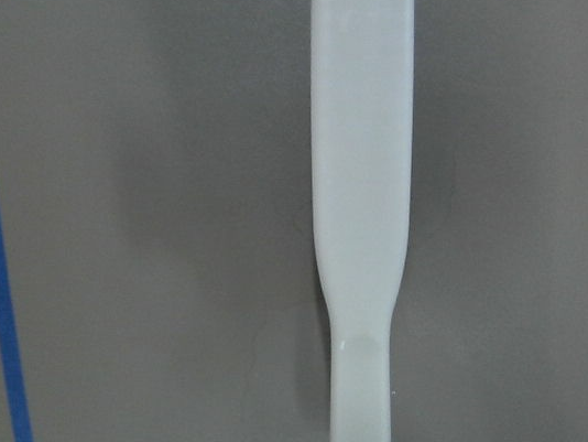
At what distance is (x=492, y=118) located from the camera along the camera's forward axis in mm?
246

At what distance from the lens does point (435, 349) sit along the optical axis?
0.259 meters

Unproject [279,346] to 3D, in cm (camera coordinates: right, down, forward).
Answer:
(-0.8, 6.5, 26.4)

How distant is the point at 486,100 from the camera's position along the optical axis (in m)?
0.245

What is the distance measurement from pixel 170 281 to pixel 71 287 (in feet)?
0.171

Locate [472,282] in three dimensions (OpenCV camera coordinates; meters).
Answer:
(0.091, 0.031, 0.255)

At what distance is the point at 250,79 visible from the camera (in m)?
0.252

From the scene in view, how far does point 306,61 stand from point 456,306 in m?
0.144

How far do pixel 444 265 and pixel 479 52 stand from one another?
105mm

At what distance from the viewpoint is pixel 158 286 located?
26.5 cm

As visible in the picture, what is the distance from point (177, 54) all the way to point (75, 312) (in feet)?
0.467

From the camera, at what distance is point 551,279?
0.826 feet

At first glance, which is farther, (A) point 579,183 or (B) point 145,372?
(B) point 145,372

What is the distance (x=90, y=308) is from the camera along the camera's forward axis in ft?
0.881

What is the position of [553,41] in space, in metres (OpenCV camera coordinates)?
(0.124, -0.086, 0.240)

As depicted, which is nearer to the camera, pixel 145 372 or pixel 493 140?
pixel 493 140

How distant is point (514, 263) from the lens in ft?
0.828

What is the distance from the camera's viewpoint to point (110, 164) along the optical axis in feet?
0.854

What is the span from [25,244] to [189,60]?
127 mm

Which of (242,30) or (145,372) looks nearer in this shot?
(242,30)

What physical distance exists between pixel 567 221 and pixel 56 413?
0.284m
